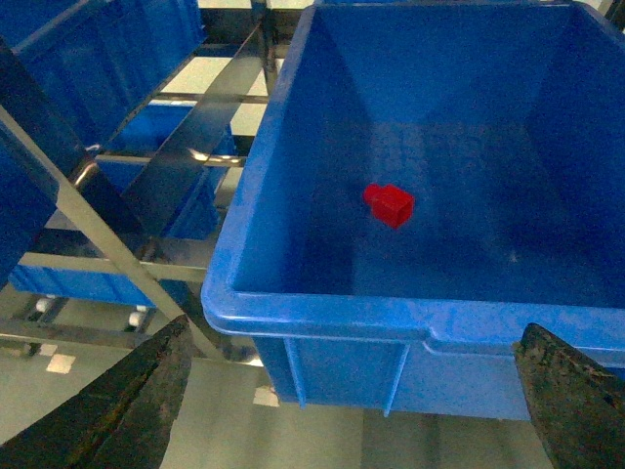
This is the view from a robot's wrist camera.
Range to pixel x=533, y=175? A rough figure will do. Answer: 53 cm.
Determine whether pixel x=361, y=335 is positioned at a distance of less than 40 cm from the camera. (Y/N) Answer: Y.
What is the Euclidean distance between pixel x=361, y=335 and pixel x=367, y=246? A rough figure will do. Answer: 27 cm.
